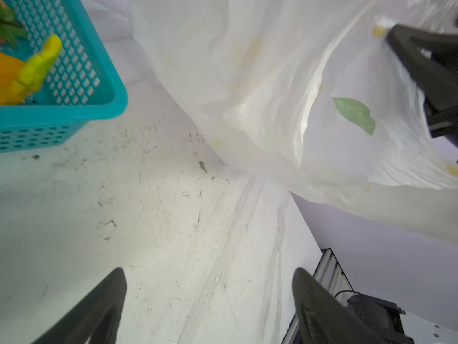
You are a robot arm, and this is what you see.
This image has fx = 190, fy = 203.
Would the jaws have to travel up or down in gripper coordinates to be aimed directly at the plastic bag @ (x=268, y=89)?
Up

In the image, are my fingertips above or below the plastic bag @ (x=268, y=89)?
Below

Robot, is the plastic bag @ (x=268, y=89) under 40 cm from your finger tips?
Yes

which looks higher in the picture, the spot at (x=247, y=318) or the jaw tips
The jaw tips

